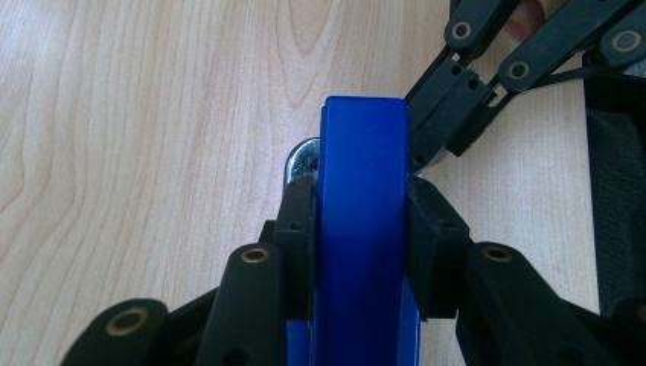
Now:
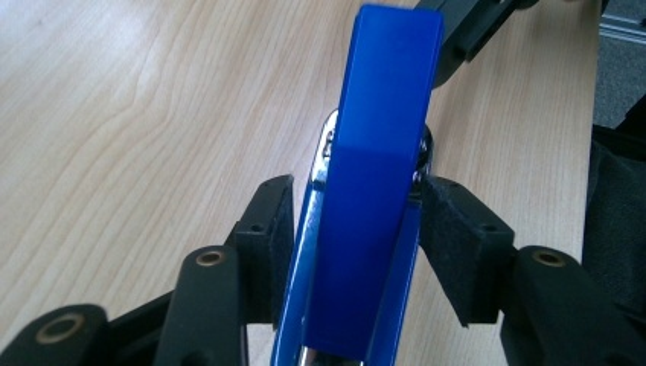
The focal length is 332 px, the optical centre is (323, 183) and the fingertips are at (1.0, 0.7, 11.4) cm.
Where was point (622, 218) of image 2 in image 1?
[614, 191]
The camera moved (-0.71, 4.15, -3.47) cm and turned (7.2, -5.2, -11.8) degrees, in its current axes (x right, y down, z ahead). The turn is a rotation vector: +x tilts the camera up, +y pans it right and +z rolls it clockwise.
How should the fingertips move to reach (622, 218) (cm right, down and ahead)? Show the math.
Match in image 1: (614, 191)
Lens distortion: small
With the camera's turn undone = (614, 191) rotated by (-7.2, 5.2, 11.8) degrees = (666, 306)
Disparity in y = 306 - 218 = 88 px
Pixels from centre = 306 - 183 = 123 px
Depth = (focal length * move down - pixels from centre * move ahead) / disparity = (332 * 4.15 - 123 * (-3.47)) / 88 = (1377.8 - (-426.81)) / 88 = 1804.61 / 88 = 20.5 cm
Right of the camera: about 18.7 cm
Down from the camera: about 2.2 cm
Offset = (right, down, depth) - fingertips = (18.7, 2.2, 20.5) - (1.0, 0.7, 11.4) = (17.7, 1.5, 9.1) cm
Would closing now pinch that exact spot? no
